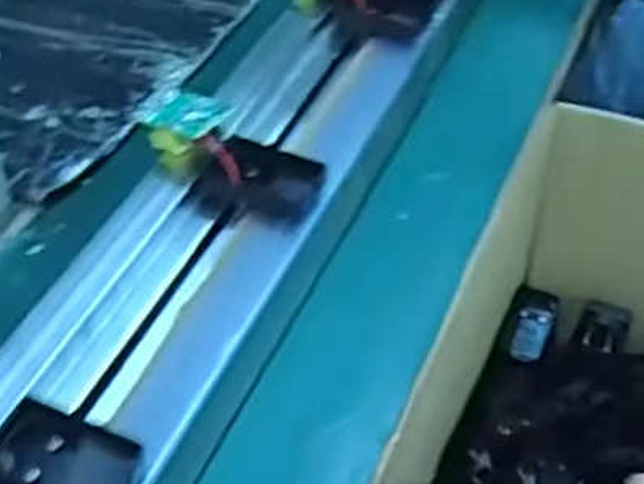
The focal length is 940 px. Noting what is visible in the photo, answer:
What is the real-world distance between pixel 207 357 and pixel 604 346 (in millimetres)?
513

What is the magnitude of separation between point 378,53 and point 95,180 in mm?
226

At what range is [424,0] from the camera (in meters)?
0.722

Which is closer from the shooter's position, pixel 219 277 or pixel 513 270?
pixel 219 277

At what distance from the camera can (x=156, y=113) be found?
1.937ft

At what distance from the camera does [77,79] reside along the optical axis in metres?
0.755

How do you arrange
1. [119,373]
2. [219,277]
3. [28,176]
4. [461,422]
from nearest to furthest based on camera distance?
1. [119,373]
2. [219,277]
3. [28,176]
4. [461,422]

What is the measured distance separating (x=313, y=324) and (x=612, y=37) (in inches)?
23.04

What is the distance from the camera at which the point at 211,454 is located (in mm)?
510

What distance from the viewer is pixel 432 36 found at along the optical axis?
71.8 centimetres

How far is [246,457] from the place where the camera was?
1.748 ft

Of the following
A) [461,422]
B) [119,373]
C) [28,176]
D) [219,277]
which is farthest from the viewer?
[461,422]

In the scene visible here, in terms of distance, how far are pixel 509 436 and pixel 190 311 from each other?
42.4 centimetres

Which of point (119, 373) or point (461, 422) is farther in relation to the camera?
point (461, 422)

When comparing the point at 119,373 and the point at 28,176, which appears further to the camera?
the point at 28,176

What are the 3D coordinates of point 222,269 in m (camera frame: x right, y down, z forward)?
(-0.059, 0.016, 0.545)

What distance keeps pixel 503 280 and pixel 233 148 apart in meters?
0.359

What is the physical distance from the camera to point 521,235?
864mm

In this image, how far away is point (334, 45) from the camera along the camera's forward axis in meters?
0.693

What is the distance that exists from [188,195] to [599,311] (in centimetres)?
47.6

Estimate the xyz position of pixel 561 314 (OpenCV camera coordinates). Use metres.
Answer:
(0.240, 0.073, 0.959)

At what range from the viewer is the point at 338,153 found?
2.029 feet

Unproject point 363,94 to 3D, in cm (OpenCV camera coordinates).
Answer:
(2.9, -10.3, 66.1)
